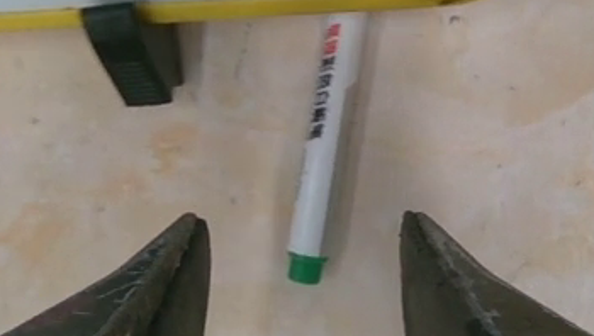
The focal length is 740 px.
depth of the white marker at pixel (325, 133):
7.7 inches
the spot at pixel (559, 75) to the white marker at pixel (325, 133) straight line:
2.5 inches
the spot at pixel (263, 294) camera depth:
8.0 inches
